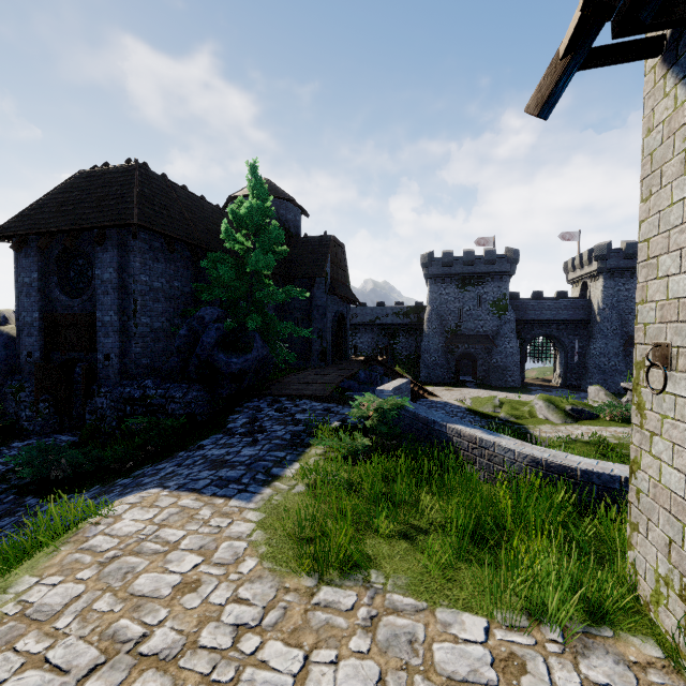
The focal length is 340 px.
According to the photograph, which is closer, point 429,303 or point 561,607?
point 561,607

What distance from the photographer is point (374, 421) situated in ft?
22.2

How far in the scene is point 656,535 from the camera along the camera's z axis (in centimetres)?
284

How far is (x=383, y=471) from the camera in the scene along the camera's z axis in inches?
233

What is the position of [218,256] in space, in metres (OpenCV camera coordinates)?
(-4.77, -3.30, 13.10)

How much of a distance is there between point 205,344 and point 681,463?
10.7 meters

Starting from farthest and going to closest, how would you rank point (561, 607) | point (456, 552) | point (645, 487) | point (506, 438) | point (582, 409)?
point (582, 409) > point (506, 438) > point (456, 552) > point (645, 487) > point (561, 607)

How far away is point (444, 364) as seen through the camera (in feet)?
147

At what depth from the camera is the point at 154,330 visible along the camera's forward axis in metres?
12.8

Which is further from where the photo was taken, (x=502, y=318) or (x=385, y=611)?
(x=502, y=318)

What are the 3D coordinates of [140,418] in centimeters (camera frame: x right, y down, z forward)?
(-512, 191, 869)

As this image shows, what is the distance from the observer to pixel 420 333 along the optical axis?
4912cm

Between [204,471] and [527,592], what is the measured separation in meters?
5.19

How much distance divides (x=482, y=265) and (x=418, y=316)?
35.0 ft

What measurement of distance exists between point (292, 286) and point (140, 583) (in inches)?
447

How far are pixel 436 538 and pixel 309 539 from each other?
1.50 m

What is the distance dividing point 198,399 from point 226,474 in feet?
19.4

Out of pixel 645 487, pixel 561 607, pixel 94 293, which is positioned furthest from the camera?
pixel 94 293

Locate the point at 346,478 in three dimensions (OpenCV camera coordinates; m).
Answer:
(0.06, 2.22, 5.62)

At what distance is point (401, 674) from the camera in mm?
2418

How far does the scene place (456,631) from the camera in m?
2.77

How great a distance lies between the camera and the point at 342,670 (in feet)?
8.05

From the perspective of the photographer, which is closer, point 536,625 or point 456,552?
point 536,625
